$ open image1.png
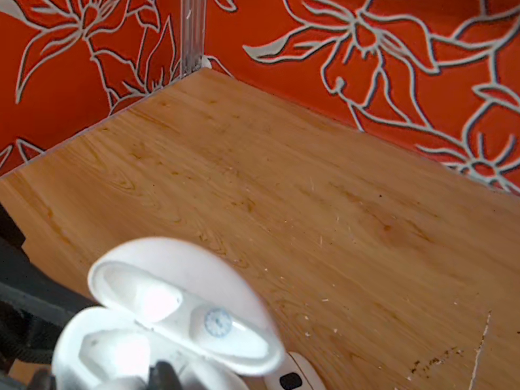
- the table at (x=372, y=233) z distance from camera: 62.1 centimetres
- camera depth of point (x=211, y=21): 87.3 centimetres
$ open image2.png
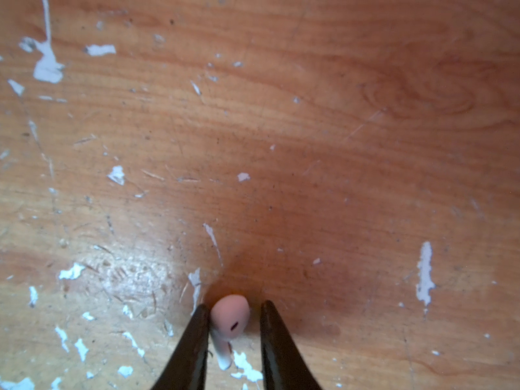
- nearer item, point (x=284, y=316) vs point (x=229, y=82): Point (x=229, y=82)
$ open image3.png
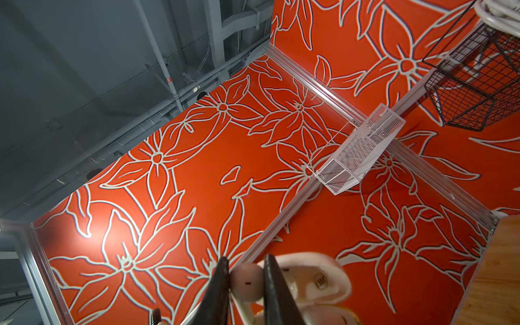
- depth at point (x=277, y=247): 58.1 centimetres
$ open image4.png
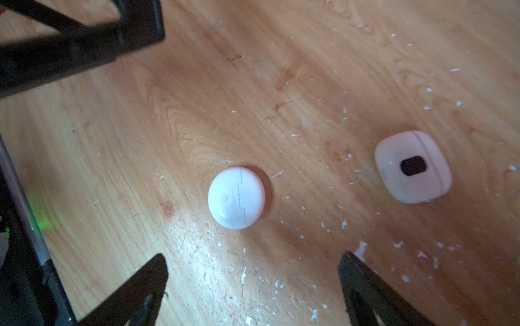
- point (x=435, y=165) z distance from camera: 14.0 centimetres
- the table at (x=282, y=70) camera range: 19.4 centimetres
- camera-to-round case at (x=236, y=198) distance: 15.2 centimetres
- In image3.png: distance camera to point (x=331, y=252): 59.1 centimetres
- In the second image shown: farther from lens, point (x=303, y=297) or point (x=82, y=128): Point (x=303, y=297)
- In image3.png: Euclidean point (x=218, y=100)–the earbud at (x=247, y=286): 76.4 centimetres
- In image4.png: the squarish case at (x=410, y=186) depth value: 14.0 centimetres
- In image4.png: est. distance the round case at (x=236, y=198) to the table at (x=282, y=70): 13.2 centimetres
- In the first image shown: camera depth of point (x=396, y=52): 72.1 centimetres
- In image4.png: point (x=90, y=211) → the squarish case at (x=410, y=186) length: 28.9 centimetres
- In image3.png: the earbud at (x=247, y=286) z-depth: 7.5 centimetres
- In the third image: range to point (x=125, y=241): 54.9 centimetres
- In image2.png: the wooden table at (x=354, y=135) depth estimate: 9.2 centimetres
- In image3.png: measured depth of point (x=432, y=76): 50.7 centimetres
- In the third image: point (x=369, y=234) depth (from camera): 62.1 centimetres
